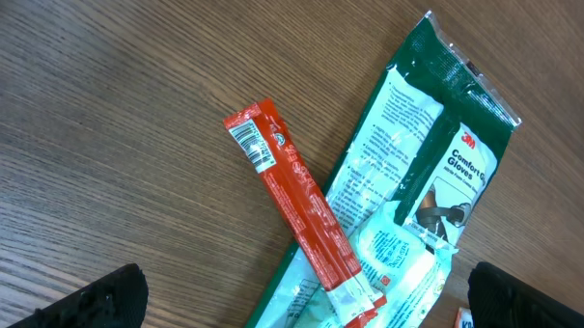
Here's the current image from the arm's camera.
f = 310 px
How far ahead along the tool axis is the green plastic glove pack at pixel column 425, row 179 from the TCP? 0.136 metres
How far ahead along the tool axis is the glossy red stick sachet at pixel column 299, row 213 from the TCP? 0.089 metres
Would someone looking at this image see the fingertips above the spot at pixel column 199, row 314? Yes
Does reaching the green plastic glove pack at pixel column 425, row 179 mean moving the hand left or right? Right
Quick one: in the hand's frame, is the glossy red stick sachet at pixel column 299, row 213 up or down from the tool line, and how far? 0.035 metres down
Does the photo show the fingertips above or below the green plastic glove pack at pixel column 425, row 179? Below
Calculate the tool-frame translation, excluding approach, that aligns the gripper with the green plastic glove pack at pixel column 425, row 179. 0.086 metres to the right; 0.037 metres down
